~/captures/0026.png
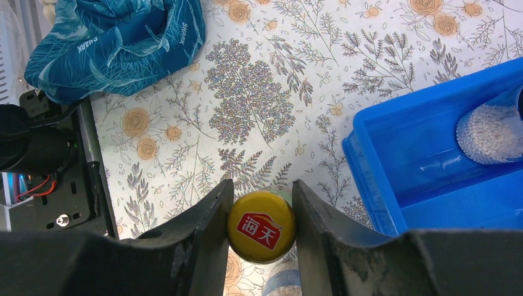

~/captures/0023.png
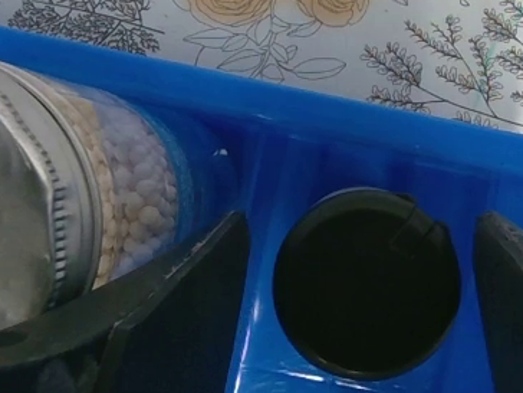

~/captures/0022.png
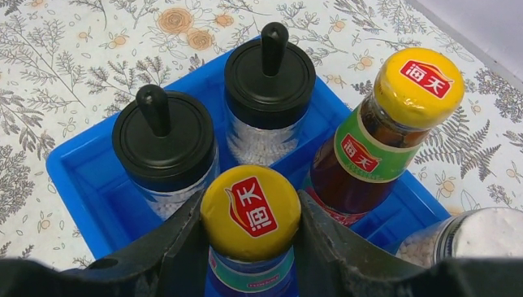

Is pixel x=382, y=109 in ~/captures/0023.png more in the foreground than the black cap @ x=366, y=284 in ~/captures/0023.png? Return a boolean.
false
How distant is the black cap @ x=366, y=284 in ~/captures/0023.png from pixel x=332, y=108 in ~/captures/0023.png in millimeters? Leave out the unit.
49
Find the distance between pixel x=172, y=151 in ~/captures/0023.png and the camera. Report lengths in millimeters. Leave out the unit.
161
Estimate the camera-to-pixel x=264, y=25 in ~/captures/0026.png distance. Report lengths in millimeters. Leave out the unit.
356
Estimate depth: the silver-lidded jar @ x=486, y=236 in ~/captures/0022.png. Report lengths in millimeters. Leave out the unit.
154
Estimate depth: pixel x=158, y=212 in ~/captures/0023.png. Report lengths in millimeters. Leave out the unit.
141
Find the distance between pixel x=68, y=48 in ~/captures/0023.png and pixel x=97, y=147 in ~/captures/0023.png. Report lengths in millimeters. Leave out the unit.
63
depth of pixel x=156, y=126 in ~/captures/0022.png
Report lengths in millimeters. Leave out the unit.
199
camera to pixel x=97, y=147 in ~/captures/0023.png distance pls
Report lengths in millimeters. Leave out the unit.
114
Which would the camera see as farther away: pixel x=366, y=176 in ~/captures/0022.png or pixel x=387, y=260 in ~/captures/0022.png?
pixel x=366, y=176 in ~/captures/0022.png
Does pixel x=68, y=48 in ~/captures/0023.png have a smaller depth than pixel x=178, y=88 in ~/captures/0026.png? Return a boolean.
true
